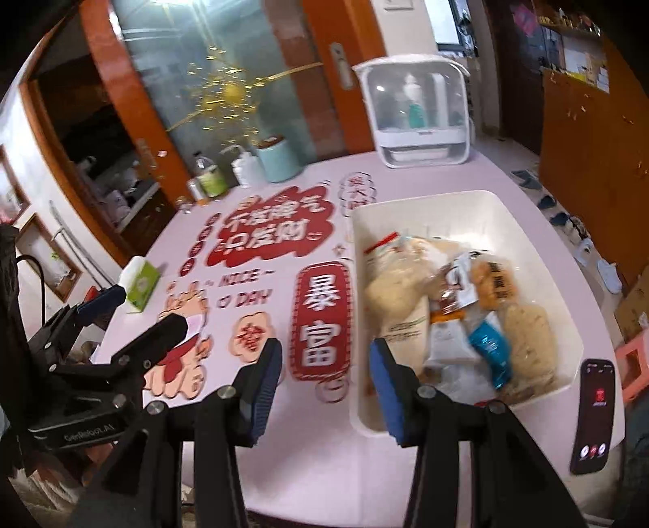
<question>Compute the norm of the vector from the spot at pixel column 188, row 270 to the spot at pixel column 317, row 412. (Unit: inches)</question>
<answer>About 19.0 inches.</answer>
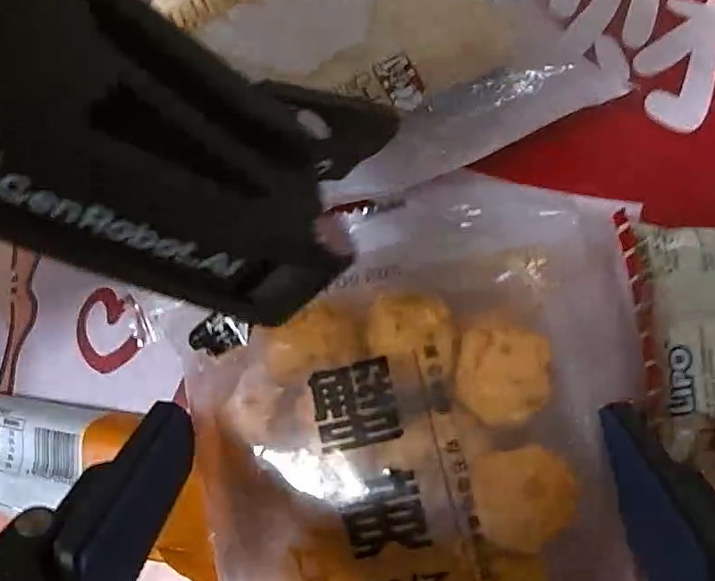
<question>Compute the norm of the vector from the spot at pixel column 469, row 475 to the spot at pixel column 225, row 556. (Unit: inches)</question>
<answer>About 2.3 inches.</answer>
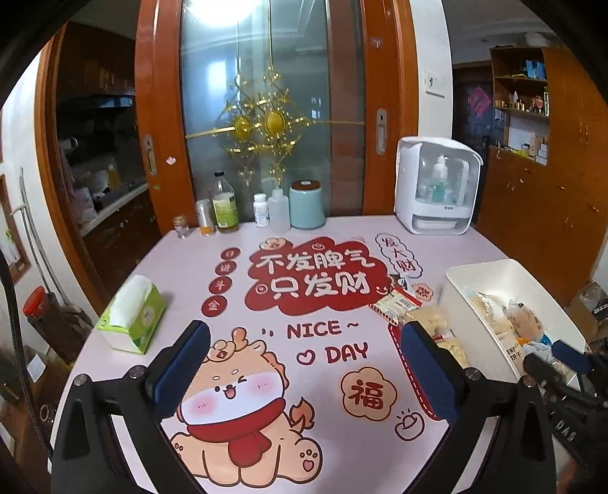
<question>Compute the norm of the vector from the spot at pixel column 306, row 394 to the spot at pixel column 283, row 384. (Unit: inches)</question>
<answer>About 1.5 inches.</answer>
